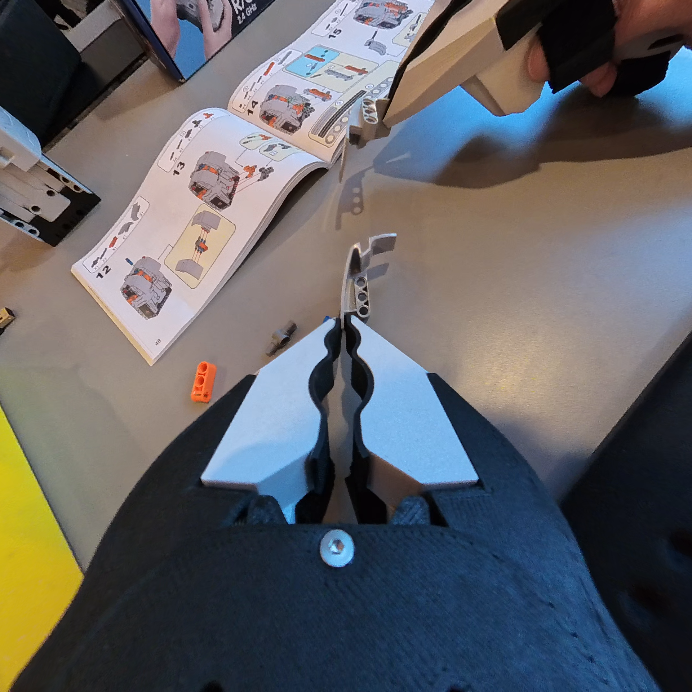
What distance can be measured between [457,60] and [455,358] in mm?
138

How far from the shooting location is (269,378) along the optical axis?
0.310 ft

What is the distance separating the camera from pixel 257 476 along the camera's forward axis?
0.216 ft

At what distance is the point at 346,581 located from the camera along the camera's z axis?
0.152ft

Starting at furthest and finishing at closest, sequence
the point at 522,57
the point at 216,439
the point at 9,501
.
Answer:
1. the point at 9,501
2. the point at 522,57
3. the point at 216,439

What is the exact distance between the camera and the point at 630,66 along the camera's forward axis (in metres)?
0.155

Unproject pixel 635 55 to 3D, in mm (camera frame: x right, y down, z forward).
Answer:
(151, -151, 151)

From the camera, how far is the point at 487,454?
0.230 feet

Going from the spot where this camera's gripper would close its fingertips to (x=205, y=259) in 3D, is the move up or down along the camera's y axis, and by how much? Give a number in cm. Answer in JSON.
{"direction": "up", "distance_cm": 4.5}

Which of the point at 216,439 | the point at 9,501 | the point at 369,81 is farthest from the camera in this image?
the point at 369,81

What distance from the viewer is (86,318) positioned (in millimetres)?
215

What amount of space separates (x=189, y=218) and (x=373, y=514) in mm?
224

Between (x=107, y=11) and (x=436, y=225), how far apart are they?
518 millimetres

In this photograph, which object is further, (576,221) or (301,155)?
(301,155)

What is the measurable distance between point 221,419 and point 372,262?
0.427 ft

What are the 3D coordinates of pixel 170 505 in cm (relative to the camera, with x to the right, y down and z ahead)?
(-3.6, 3.3, 6.0)

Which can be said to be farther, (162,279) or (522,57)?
(162,279)

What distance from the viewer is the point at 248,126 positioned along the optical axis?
22.1 cm

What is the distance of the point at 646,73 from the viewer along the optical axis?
0.156 m

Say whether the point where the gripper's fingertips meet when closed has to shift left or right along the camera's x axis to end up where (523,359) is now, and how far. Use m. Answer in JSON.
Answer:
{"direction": "right", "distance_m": 0.088}

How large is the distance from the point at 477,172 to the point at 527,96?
0.038 m

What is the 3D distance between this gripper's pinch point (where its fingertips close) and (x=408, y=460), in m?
0.095

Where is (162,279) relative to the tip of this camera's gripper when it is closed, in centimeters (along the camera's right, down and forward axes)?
(-13.0, -3.3, 5.4)

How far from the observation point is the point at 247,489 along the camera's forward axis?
64 mm

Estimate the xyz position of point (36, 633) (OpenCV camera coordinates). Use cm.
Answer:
(-13.3, 12.4, 12.5)

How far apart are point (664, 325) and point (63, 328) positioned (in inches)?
14.47

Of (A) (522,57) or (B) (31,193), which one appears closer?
(A) (522,57)
